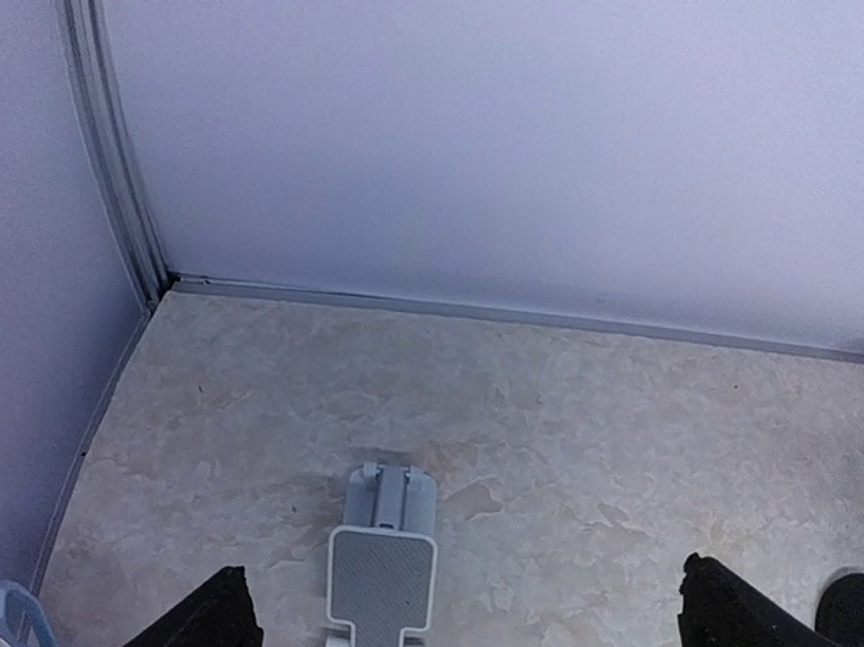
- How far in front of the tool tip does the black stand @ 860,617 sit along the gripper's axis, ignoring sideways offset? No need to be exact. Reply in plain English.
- 0.10 m along the approach axis.
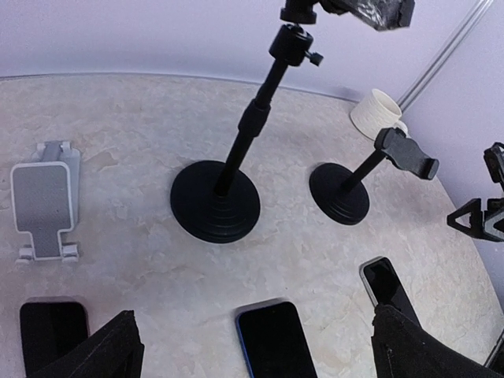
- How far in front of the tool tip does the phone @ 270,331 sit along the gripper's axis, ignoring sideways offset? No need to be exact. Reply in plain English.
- 0.11 m along the approach axis.
